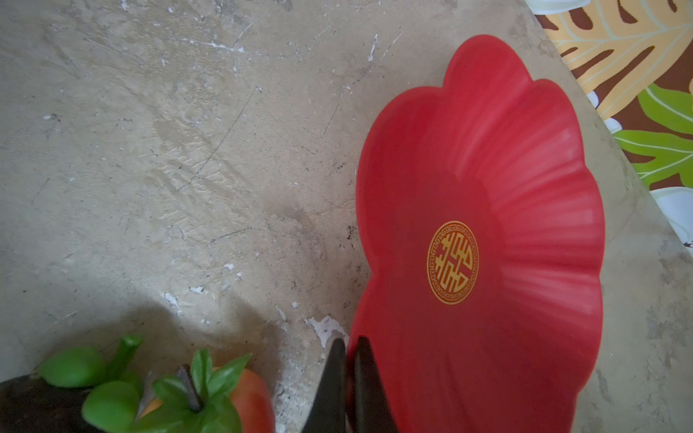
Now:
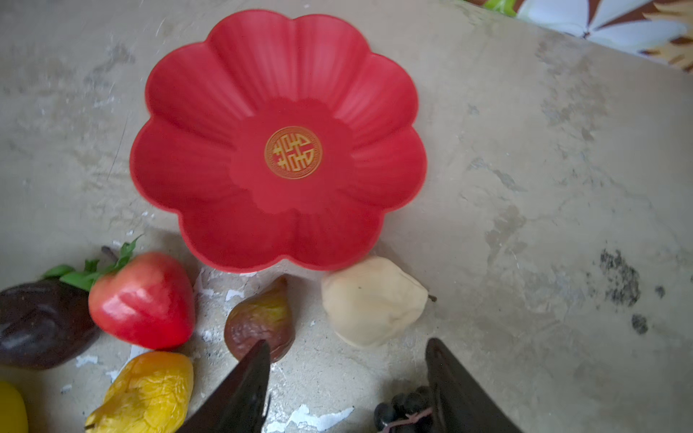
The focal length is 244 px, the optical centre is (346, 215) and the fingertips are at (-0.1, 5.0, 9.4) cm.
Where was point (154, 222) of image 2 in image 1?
[239, 285]
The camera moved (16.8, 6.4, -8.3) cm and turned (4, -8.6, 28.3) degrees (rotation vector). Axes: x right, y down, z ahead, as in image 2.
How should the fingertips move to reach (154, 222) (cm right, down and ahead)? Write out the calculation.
In image 1: (239, 285)
Lens distortion: small
Corrected for the turn = (239, 285) rotated by (-4, 8.6, -28.3) degrees = (325, 333)
Shift in x = 325 - 154 = 171 px
Pixels from centre = 325 - 346 = -21 px
Depth = (focal length * move right - pixels from centre * move ahead) / shift = (244 * 16.8 - (-21) * (-8.3)) / 171 = (4099.2 - 174.3) / 171 = 3924.9 / 171 = 23.0 cm
Right of the camera = (x - centre x) * depth / focal length = (154 - 346) * 23.0 / 244 = -18.1 cm
Down from the camera = (y - centre y) * depth / focal length = (222 - 215) * 23.0 / 244 = 0.7 cm
Offset = (right, down, depth) - fingertips = (-18.1, 0.7, 23.0) - (-0.1, 5.0, 9.4) = (-18.0, -4.3, 13.6) cm
Between the fingers? no
